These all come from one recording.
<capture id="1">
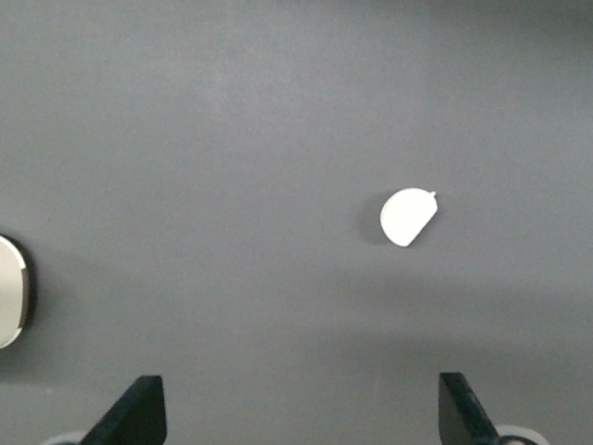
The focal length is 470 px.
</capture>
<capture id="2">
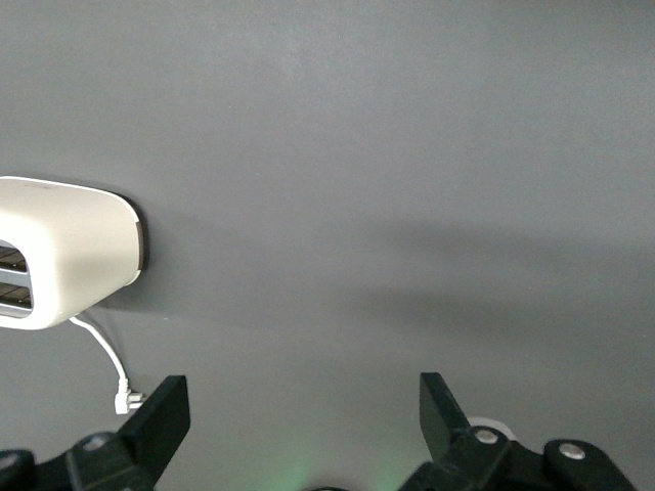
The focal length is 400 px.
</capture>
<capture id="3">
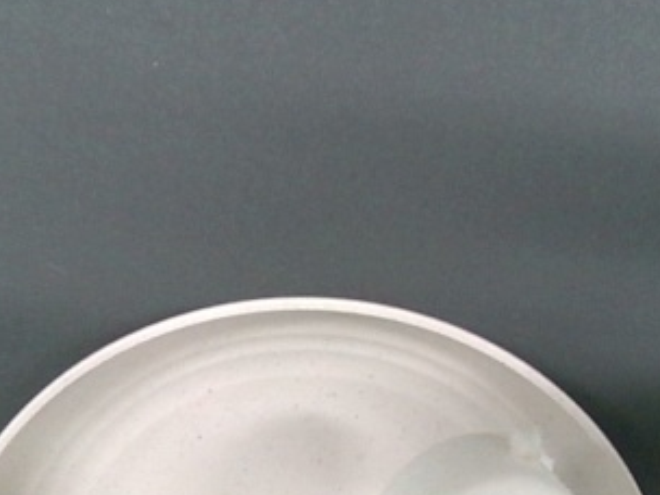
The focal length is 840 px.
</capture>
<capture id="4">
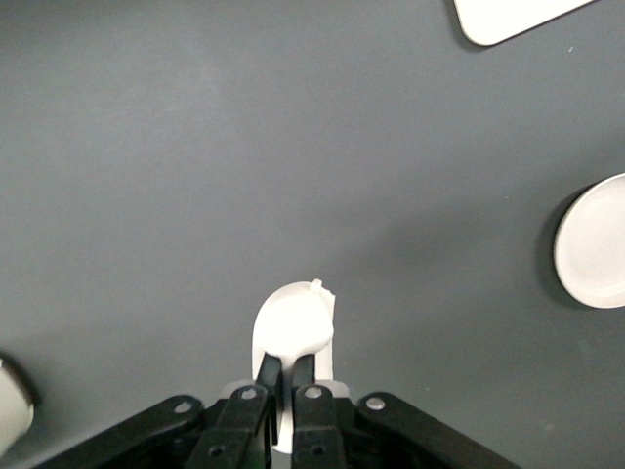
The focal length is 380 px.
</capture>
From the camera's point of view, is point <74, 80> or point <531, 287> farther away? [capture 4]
Point <531, 287> is further away.
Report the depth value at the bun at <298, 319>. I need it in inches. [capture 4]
I'd say 6.9 inches.
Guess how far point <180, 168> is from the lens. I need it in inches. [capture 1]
About 20.6 inches.
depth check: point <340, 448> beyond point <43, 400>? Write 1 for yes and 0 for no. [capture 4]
0
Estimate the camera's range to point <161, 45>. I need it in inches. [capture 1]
Maybe 20.0 inches.
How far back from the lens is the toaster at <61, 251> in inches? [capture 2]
Roughly 16.1 inches from the viewpoint.
